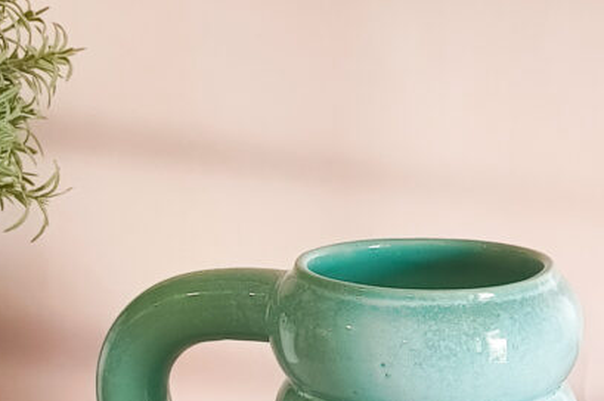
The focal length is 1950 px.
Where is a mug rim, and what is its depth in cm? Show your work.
Location: (426, 294)
Endpoints: (296, 267), (553, 270)
Size in the image = √((553 − 296)² + (270 − 267)²) = 257 px
Physical size ≈ 7.1 cm
Depth = focal length × physical size ÷ size in the image = 1950 × 7.1 ÷ 257 = 53.9 cm
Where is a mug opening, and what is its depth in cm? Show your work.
Location: (426, 263)
Endpoints: (299, 263), (547, 266)
Size in the image = √((547 − 299)² + (266 − 263)²) = 248 px
Physical size ≈ 7.4 cm
Depth = focal length × physical size ÷ size in the image = 1950 × 7.4 ÷ 248 = 58.2 cm
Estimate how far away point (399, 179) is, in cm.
72.9
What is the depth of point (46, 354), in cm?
74.3
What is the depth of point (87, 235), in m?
0.738
